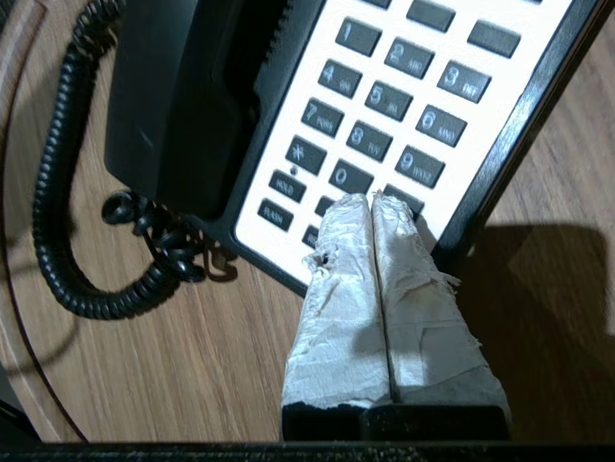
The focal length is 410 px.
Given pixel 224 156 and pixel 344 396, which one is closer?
pixel 344 396

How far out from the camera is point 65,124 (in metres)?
0.24

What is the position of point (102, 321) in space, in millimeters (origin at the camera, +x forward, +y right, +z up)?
(248, -120, -53)

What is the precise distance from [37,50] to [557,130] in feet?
0.98

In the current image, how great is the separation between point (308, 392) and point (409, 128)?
0.10 m

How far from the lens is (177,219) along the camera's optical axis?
7.29 inches

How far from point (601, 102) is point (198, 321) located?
209 millimetres

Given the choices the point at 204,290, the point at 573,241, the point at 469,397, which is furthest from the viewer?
the point at 204,290

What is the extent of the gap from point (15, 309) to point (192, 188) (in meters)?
0.19

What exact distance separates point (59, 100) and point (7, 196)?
8.4 centimetres

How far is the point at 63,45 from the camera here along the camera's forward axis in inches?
10.21

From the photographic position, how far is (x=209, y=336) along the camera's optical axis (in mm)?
219

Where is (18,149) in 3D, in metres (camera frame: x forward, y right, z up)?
(0.274, -0.185, 0.052)

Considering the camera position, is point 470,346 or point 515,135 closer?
point 470,346

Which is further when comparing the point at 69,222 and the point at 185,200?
the point at 69,222

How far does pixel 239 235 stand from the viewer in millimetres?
175

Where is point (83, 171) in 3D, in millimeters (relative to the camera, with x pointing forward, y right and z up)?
(253, -133, 36)

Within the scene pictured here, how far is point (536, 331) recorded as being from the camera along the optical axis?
0.524ft

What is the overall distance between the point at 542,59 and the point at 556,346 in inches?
4.27

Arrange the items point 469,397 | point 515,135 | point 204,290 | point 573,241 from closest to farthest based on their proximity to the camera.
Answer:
point 469,397
point 515,135
point 573,241
point 204,290

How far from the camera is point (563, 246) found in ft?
0.51

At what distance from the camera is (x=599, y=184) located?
151mm

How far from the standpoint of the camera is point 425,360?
7.5 cm
